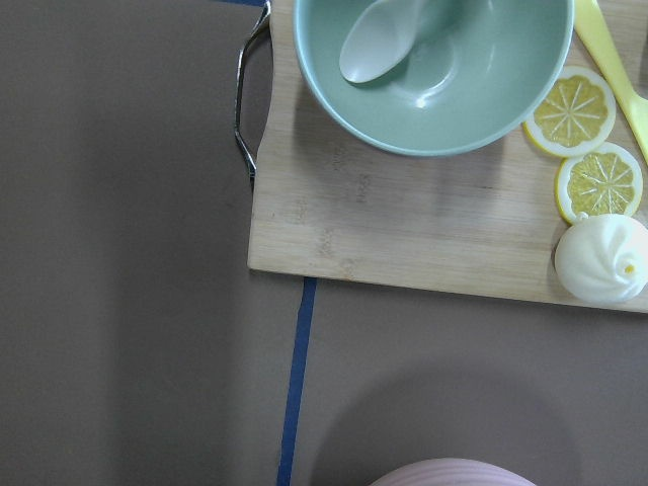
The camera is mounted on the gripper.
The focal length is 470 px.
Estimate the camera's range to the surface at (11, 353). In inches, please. 13.1 in
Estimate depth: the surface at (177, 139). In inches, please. 12.5 in
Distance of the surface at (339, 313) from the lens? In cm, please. 33.0 cm
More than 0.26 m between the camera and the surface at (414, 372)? Yep
